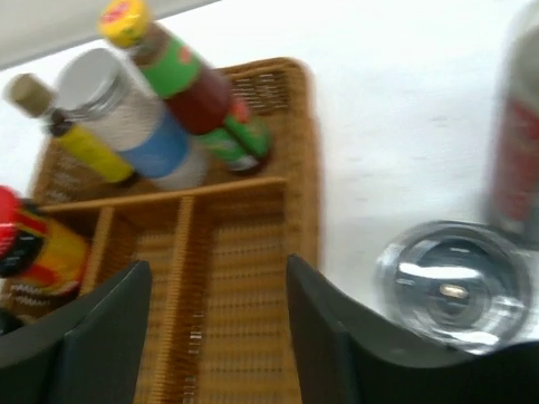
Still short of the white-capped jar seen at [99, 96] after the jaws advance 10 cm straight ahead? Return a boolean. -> True
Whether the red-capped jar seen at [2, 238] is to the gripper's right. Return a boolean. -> False
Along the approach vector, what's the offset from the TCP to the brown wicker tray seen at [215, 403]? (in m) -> Roughly 0.021 m ahead of the tips.
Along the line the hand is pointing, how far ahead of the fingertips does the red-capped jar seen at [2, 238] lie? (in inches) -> It's 4.2 in.
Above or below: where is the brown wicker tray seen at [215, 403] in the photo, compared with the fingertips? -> In the photo, the brown wicker tray seen at [215, 403] is below the fingertips.
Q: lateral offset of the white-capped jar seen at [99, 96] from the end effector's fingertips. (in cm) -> Around 8.8 cm left.
